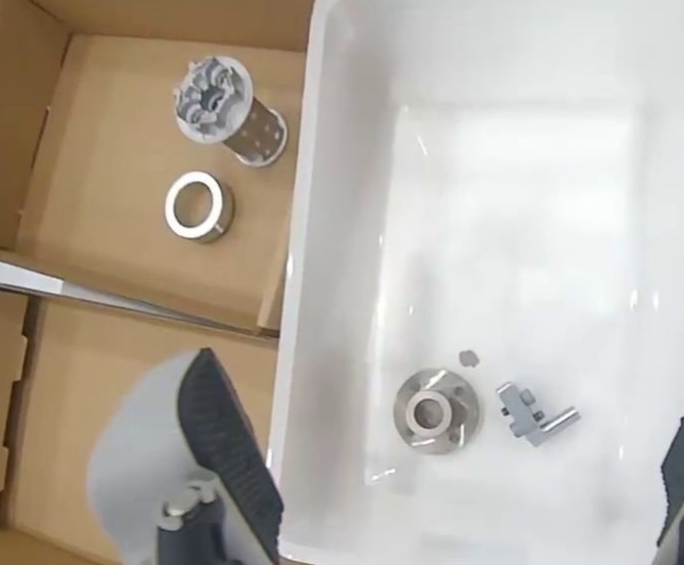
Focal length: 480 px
- What's nearer the camera in this picture, the adjoining cardboard box at (x=96, y=166) or the tiny dark chip at (x=470, y=355)?
- The tiny dark chip.
- How big is the depth gap between the perforated cylinder at (x=229, y=113) and the small angular metal bracket at (x=535, y=418)? I need it in meters.
- 0.08 m.
- Out of the round flanged metal hub at (x=430, y=415) and pixel (x=421, y=91), which is closer in?
- The round flanged metal hub at (x=430, y=415).
- Can you estimate how far the round flanged metal hub at (x=430, y=415) is from pixel (x=413, y=263)? I need it in meters.
- 0.10 m.
- Work out how far pixel (x=373, y=272) is from the camera's viewpoint. I need it in meters.
- 0.34 m.
- What's the range from the camera to the tray at (x=518, y=36)? I need it in meters.
- 0.30 m.
